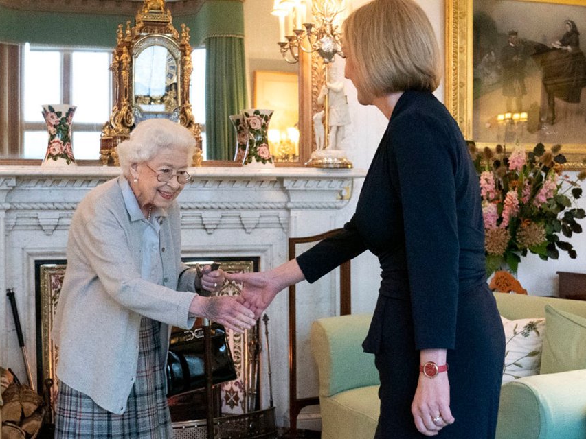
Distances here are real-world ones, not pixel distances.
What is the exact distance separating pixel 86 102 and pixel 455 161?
10.1 feet

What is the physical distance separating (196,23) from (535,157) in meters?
2.03

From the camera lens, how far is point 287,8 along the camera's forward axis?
4379mm

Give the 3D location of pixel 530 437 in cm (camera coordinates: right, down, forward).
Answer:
(71, 65, 231)

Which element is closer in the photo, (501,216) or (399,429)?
(399,429)

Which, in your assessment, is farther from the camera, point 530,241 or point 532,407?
point 530,241

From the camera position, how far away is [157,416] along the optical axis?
243 cm

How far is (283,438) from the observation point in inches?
168

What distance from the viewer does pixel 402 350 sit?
159cm

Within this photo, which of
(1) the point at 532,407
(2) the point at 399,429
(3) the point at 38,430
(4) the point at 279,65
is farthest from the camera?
(4) the point at 279,65

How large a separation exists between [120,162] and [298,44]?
2045 mm

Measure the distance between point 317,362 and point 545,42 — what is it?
2.64 metres

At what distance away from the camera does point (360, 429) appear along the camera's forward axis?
3224mm

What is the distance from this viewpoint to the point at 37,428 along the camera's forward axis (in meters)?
3.80

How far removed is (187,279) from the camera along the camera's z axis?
8.52 feet

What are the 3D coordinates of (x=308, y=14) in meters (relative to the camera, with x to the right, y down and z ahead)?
(0.09, -1.18, 4.46)

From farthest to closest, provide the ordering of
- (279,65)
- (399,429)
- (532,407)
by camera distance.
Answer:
(279,65) > (532,407) > (399,429)

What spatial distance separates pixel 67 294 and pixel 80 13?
2362 mm

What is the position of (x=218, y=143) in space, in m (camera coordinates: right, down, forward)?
(-0.42, -0.43, 4.37)

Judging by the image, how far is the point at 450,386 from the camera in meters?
1.58

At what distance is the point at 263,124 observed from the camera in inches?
167

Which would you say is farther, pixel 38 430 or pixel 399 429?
pixel 38 430

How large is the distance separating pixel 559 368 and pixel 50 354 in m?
2.63
